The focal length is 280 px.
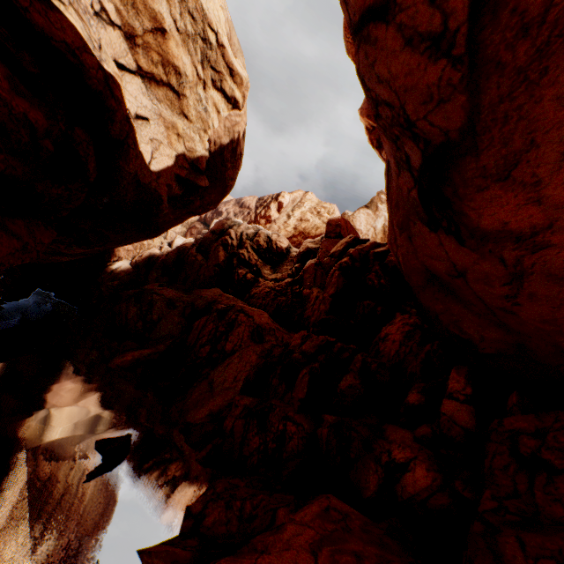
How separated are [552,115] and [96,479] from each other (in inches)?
625

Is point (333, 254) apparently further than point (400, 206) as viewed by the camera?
Yes

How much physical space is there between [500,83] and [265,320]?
768 inches

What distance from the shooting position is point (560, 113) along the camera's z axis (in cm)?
396

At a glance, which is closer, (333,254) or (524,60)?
(524,60)

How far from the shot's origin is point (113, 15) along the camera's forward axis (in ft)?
39.1

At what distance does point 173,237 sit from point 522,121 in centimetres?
4387

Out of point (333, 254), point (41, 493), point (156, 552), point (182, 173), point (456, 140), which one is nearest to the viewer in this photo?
point (456, 140)

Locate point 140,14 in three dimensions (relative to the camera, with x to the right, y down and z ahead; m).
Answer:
(-6.36, -12.02, 12.67)

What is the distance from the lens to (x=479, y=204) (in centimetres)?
588

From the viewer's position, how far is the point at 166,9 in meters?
13.4

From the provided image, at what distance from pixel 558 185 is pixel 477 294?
13.9 feet

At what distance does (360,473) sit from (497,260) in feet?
28.5

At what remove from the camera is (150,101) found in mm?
15398

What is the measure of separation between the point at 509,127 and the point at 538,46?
101 cm

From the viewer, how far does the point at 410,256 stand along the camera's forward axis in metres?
10.2

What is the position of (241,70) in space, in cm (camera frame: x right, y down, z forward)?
(-275, -1448, 1934)

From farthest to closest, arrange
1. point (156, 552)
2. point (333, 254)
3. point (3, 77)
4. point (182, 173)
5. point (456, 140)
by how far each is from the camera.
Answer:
1. point (333, 254)
2. point (182, 173)
3. point (156, 552)
4. point (3, 77)
5. point (456, 140)

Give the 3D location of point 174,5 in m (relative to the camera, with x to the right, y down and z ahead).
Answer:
(-5.21, -13.43, 13.71)

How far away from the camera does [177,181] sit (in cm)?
1900

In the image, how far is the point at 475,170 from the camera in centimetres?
520

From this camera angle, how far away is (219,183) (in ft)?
74.3

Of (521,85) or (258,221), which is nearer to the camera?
(521,85)
